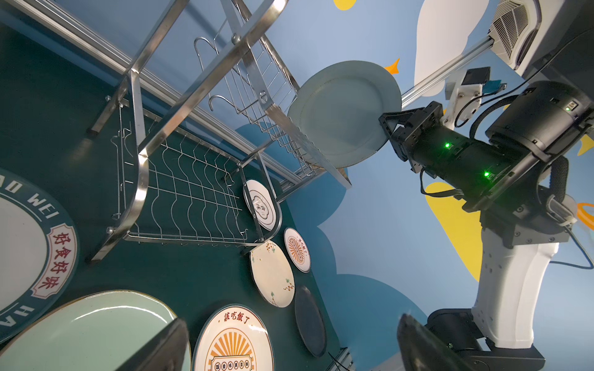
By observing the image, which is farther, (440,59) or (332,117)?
(440,59)

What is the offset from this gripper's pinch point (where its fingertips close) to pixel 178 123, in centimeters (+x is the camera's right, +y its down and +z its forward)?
(-12.6, -12.8, 13.2)

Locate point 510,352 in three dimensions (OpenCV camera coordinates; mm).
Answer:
(338, 222, 322)

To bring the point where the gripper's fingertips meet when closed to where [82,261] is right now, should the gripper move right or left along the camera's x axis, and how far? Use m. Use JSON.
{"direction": "left", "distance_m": 0.280}

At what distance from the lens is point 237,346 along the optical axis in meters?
0.399

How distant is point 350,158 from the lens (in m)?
0.389

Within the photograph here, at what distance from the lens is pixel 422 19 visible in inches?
22.14

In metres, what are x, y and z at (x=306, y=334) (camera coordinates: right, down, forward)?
(0.037, 0.360, 0.595)

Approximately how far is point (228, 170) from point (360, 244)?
562 millimetres

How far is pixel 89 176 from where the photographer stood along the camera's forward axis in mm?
324

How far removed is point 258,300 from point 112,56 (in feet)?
1.802

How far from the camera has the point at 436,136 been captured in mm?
282

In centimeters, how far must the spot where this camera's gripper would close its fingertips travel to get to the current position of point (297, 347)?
55.4

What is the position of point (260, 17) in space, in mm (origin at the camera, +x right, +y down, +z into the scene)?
(-28, -146, 178)

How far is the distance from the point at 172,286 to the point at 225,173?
0.341 meters

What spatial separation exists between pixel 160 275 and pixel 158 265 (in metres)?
0.016

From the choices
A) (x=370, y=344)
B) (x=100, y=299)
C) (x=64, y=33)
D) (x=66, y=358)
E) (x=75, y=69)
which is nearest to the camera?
(x=66, y=358)

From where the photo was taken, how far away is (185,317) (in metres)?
0.352

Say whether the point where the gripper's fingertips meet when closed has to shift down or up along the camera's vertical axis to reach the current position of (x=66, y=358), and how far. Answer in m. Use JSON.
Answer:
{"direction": "down", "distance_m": 0.111}

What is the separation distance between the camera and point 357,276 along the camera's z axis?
0.814 meters

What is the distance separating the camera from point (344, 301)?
81.8 cm

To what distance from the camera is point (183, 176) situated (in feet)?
1.569

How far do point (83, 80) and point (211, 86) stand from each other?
1.220 ft

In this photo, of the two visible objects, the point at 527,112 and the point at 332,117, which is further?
the point at 332,117

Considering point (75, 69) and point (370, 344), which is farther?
point (370, 344)

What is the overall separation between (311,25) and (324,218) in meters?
0.628

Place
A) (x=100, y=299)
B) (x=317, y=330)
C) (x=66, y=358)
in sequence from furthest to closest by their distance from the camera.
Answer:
(x=317, y=330) > (x=100, y=299) > (x=66, y=358)
